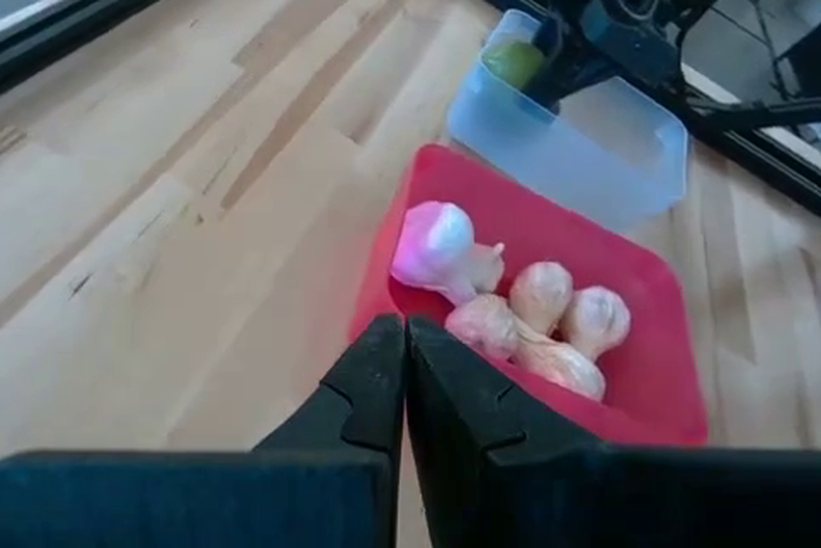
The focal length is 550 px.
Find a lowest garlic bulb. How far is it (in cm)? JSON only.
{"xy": [480, 320], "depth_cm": 29.6}
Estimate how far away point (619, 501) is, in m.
0.036
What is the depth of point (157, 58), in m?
0.367
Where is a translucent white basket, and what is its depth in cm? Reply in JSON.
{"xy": [597, 157], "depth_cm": 40.2}
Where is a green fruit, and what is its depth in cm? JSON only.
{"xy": [514, 60], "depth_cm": 42.1}
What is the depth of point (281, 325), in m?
0.293
